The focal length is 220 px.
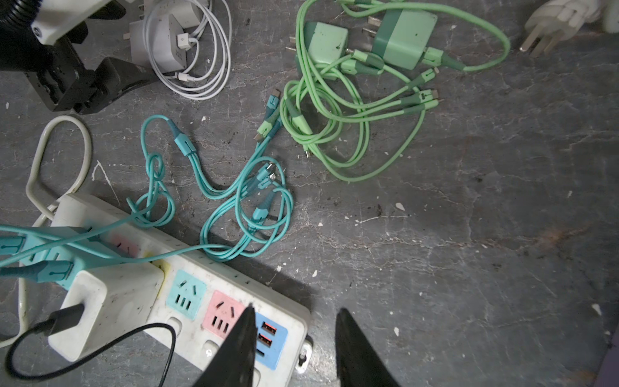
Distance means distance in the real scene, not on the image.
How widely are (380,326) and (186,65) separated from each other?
0.345 meters

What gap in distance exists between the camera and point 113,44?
0.299 m

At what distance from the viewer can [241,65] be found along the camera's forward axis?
256 millimetres

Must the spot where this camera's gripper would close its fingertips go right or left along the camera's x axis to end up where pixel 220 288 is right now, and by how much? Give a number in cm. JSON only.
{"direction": "left", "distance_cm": 6.9}

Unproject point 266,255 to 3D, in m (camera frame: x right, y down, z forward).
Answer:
(-0.031, 0.061, 0.225)

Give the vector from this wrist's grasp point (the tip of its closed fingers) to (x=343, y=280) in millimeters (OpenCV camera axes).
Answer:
(46, 28, 113)

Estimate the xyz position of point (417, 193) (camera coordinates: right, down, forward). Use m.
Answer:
(0.115, 0.000, 0.204)

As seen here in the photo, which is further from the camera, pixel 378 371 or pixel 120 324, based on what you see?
pixel 120 324

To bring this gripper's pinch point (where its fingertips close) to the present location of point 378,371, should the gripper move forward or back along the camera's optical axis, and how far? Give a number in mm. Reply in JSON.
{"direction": "back", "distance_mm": 34}

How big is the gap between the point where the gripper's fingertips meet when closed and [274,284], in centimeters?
13.2

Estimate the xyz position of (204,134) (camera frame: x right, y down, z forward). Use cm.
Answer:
(-10.8, -6.5, 25.5)

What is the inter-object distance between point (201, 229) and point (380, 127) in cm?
21.1

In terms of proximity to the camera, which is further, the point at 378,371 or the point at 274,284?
the point at 274,284

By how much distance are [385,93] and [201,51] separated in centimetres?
22.6

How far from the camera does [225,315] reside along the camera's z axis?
19.4 centimetres

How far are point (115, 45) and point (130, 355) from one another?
1.215 ft

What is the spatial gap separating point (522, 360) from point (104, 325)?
32.9cm

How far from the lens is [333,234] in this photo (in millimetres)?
214

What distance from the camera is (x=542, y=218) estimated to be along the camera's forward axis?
184 mm

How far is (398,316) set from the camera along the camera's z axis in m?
0.195

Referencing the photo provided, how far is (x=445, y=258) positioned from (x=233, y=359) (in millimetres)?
200

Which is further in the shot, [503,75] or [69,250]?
[503,75]

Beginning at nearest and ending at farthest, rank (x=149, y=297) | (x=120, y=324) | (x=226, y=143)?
1. (x=120, y=324)
2. (x=149, y=297)
3. (x=226, y=143)

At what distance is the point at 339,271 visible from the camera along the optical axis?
0.687 feet

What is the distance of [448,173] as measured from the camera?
0.201 m

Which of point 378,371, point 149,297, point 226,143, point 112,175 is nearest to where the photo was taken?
point 378,371

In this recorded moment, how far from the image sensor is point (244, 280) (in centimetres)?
21.1
